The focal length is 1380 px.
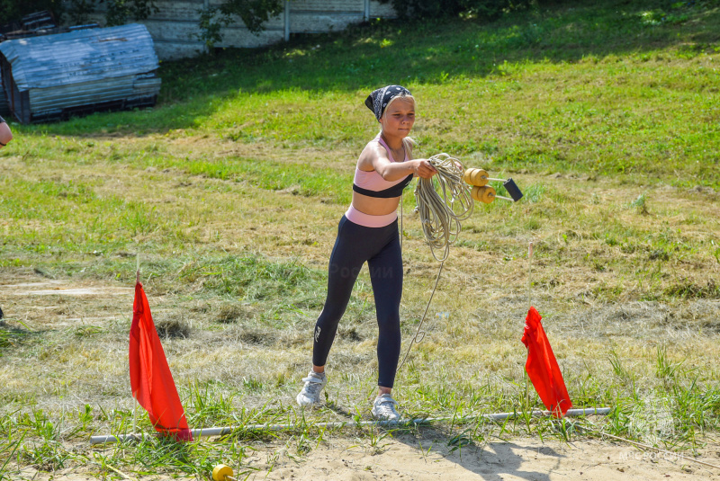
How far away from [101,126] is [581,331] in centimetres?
2187

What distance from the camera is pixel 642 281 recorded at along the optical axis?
44.9ft

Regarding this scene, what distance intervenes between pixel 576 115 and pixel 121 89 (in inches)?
537

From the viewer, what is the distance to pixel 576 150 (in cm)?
2397

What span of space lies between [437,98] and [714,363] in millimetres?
21016

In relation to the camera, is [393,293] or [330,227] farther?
[330,227]

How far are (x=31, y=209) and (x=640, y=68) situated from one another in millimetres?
16349

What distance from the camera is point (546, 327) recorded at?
39.1 ft

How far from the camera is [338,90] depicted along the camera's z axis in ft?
111

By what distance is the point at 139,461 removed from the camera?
272 inches

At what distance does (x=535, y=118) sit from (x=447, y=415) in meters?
19.1

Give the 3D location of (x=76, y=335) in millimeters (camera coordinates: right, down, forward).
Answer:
(-2225, 750, 10883)

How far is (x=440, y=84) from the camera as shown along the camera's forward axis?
107ft

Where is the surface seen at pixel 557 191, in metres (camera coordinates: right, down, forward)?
(2.82, -0.69, 19.77)

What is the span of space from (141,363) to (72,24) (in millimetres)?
36611

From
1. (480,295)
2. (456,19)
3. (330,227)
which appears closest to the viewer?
(480,295)

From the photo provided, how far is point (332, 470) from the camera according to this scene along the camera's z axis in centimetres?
700

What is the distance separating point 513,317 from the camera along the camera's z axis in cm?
1234

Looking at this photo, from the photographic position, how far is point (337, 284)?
319 inches

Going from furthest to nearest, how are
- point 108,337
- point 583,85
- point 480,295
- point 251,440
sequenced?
point 583,85, point 480,295, point 108,337, point 251,440

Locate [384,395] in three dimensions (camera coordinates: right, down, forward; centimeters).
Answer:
(14, 91, 809)

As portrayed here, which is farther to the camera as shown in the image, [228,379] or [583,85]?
[583,85]

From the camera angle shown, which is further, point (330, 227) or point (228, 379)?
point (330, 227)
